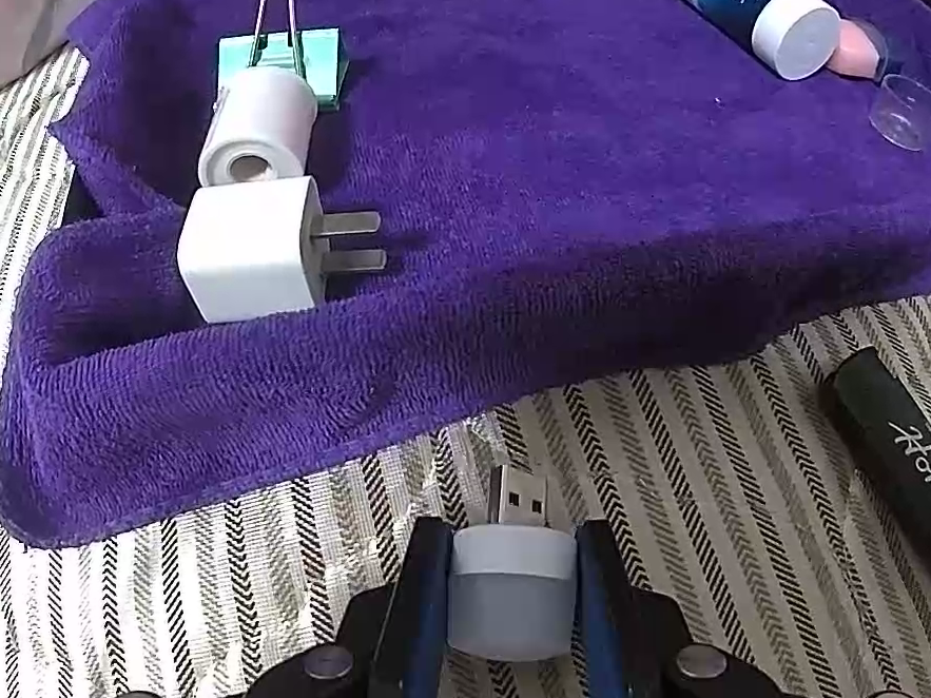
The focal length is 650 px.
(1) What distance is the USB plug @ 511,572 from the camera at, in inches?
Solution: From where the picture was taken, the USB plug @ 511,572 is about 4.1 inches away.
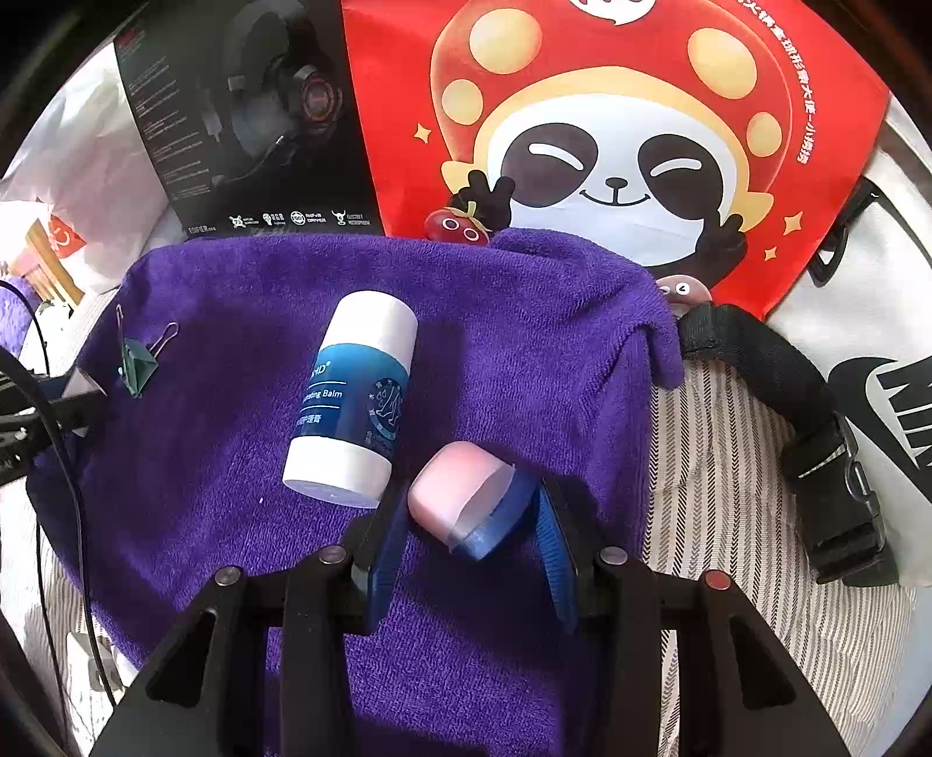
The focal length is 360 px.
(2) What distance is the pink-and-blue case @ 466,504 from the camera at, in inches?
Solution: From where the picture was taken, the pink-and-blue case @ 466,504 is about 4.1 inches away.
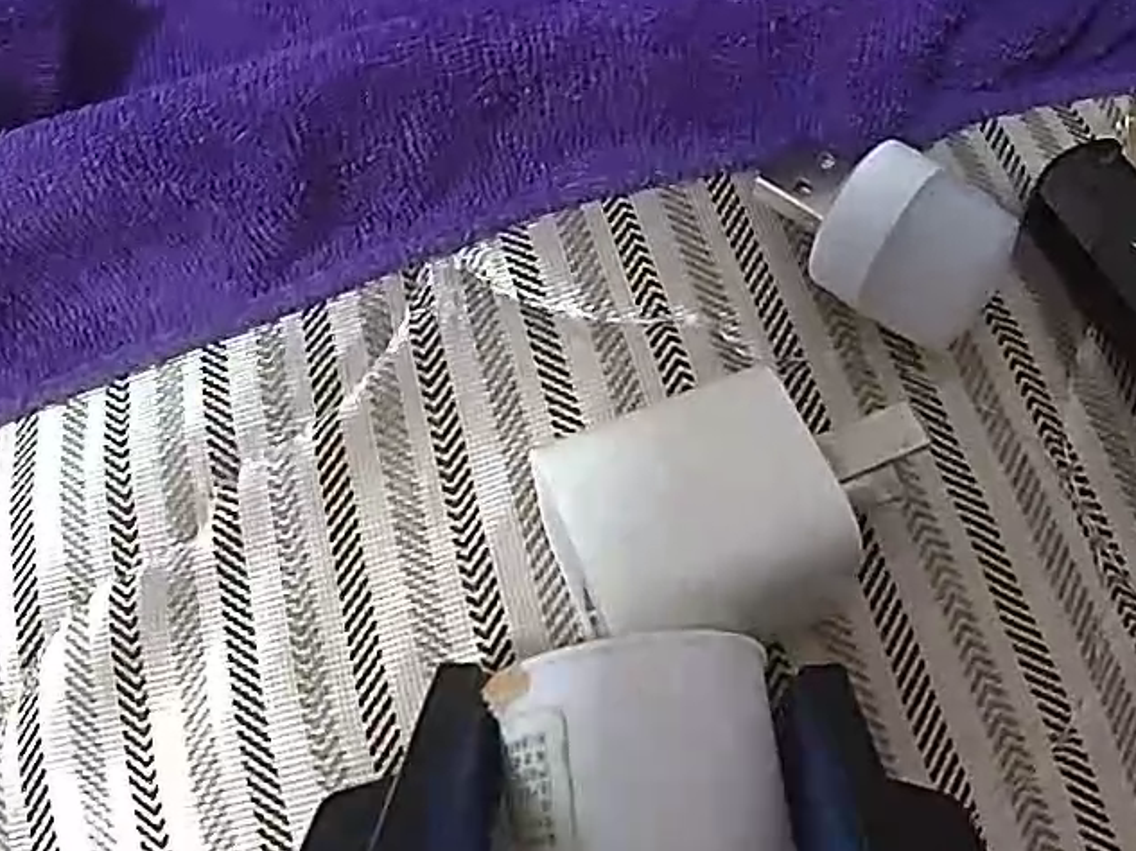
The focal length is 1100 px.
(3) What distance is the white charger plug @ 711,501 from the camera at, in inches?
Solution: From where the picture was taken, the white charger plug @ 711,501 is about 4.4 inches away.
